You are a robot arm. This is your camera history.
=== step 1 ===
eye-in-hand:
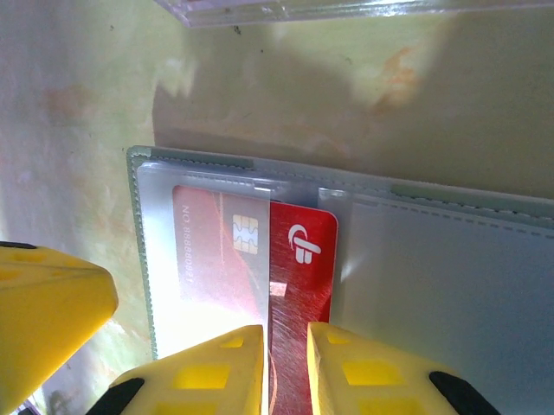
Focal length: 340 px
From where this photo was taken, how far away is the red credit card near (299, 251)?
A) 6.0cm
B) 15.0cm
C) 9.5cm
C) 9.5cm

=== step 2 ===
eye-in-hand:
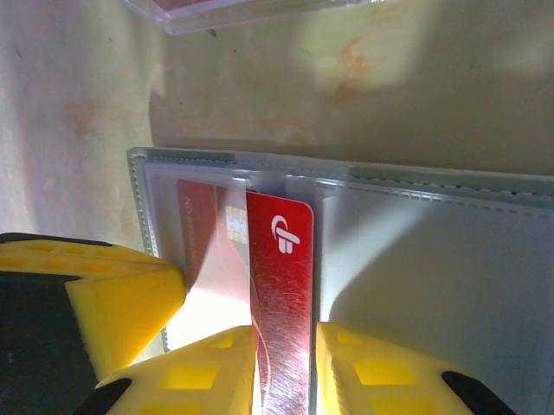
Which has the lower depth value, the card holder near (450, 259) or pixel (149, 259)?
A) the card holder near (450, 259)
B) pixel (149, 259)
A) the card holder near (450, 259)

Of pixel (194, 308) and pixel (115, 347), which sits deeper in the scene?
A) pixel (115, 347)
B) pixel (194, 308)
B) pixel (194, 308)

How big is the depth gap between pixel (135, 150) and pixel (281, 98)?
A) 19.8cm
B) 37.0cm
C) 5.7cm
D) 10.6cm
C) 5.7cm

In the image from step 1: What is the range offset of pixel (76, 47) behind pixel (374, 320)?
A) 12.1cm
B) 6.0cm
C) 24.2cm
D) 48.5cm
B) 6.0cm

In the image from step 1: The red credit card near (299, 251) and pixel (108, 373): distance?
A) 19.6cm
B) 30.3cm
A) 19.6cm

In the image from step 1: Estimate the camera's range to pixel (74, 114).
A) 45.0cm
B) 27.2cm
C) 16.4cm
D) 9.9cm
C) 16.4cm

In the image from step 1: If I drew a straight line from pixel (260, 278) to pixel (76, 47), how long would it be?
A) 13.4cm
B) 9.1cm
A) 13.4cm

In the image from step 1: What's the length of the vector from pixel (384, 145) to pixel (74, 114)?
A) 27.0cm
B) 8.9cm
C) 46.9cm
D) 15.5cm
D) 15.5cm

